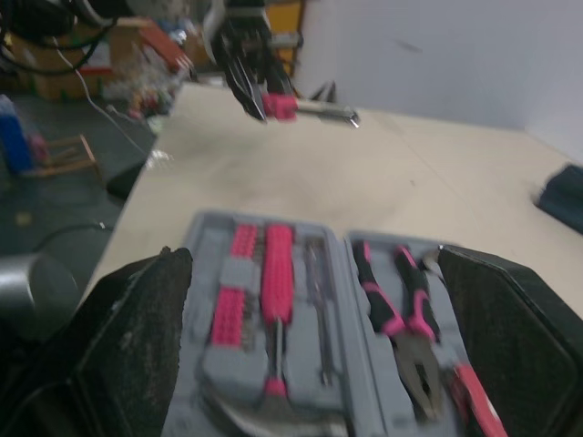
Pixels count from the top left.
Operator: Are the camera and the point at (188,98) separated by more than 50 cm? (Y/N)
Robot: Y
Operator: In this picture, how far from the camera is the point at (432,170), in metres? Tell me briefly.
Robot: Seen from the camera, the point at (432,170) lies at a depth of 0.529 m.
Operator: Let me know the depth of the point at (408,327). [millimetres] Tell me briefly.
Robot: The z-distance from the camera to the point at (408,327) is 239 mm.
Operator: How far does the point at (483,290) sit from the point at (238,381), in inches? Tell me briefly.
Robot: The estimated distance from the point at (483,290) to the point at (238,381) is 5.8 in.
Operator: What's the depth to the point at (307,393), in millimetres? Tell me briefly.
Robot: Seen from the camera, the point at (307,393) lies at a depth of 190 mm.
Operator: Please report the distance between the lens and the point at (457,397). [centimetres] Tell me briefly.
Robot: Looking through the camera, the point at (457,397) is about 20.5 cm away.
